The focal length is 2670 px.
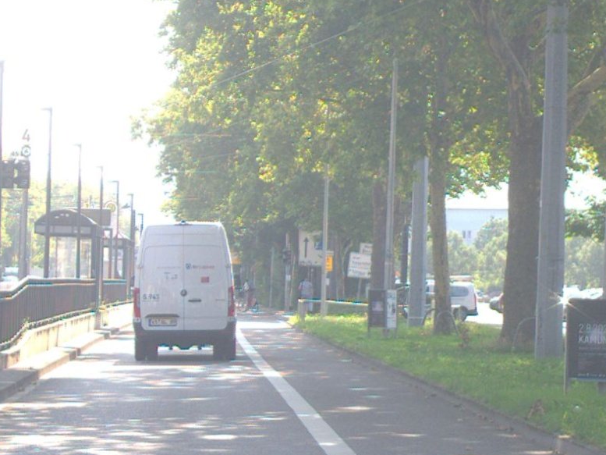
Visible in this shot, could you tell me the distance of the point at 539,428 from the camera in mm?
25935

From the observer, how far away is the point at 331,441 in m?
24.1

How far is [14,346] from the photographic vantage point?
1555 inches

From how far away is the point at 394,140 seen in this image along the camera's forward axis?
234ft

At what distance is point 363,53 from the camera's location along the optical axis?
6379 cm

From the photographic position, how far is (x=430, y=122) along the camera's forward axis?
210ft

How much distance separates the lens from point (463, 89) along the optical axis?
68198 millimetres

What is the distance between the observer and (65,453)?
22.1 m
